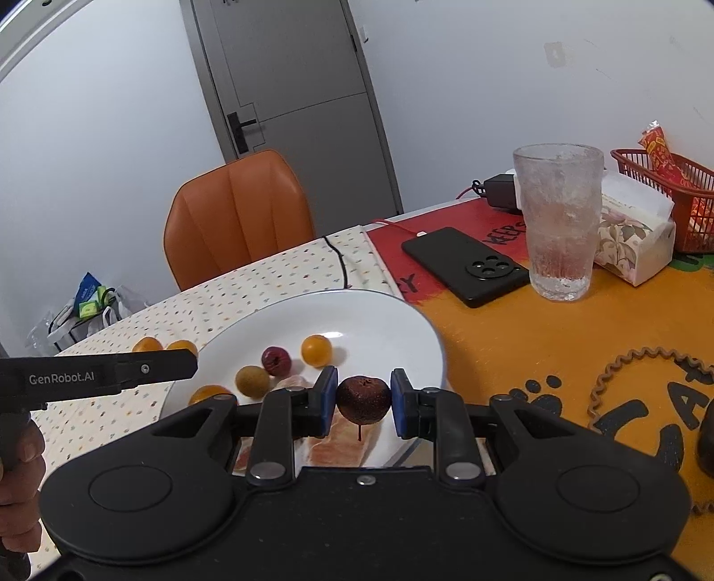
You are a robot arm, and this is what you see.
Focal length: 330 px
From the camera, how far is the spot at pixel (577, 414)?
169 mm.
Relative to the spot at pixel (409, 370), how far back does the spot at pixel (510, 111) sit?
505 mm.
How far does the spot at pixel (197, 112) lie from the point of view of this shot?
1463 mm.
